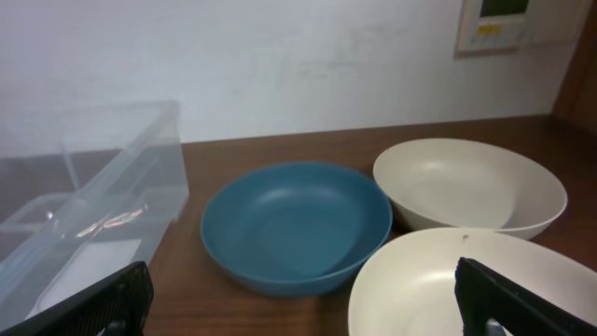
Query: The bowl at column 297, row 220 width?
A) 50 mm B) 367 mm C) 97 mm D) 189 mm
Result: D
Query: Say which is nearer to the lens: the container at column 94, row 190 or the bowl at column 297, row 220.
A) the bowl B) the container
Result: B
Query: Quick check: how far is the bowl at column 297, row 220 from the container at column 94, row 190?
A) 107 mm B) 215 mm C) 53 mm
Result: B
